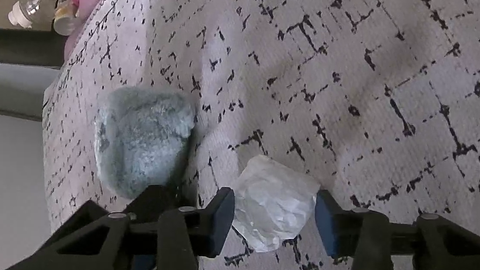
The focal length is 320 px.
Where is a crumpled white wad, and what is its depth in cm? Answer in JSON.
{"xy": [274, 209], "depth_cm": 14.0}
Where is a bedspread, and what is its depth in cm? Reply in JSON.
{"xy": [374, 27], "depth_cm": 15.8}
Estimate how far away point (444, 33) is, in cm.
13.6
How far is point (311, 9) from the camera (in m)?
0.183
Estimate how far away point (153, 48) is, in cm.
29.1
